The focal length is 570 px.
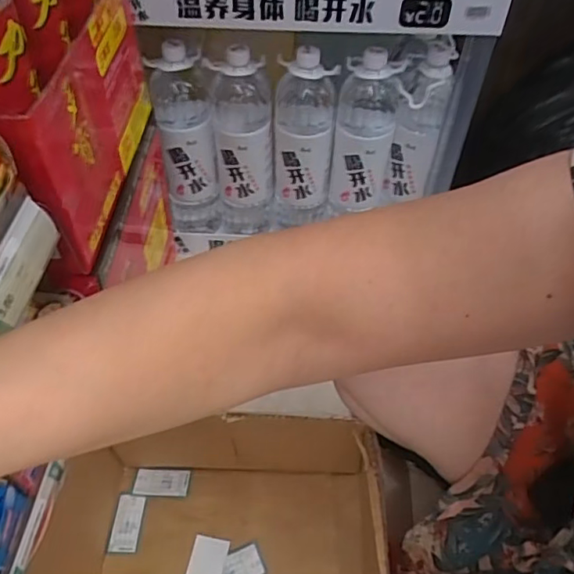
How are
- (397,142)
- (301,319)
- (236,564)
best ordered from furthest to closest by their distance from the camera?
1. (397,142)
2. (236,564)
3. (301,319)

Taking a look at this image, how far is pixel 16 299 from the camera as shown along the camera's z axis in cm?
40.0

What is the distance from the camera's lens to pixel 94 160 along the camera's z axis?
52.2cm

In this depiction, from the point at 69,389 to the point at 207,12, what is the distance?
1.867ft

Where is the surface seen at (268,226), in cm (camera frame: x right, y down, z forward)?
(-3.2, -10.7, 100.3)

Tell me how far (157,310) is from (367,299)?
0.294ft

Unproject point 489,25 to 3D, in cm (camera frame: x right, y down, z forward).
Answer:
(24.1, -31.1, 67.5)

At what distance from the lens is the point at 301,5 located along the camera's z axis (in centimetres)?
65.2

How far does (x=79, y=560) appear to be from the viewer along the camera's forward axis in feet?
1.872

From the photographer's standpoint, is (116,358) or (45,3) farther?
(45,3)

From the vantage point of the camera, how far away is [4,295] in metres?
0.387

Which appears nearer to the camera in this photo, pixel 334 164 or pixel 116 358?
pixel 116 358

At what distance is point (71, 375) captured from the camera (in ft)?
0.728

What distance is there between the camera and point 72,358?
0.224 meters

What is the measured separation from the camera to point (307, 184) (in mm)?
882

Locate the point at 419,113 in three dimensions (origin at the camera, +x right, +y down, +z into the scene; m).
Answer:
(0.188, -0.245, 0.804)

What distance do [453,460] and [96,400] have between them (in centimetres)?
31.3

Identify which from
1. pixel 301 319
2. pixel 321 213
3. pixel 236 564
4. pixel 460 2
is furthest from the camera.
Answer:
pixel 321 213

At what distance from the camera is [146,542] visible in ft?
1.926

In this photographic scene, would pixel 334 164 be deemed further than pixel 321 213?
No

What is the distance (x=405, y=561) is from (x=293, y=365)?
38.8 centimetres

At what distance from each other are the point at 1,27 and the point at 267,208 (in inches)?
23.88

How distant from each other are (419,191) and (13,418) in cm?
76.4
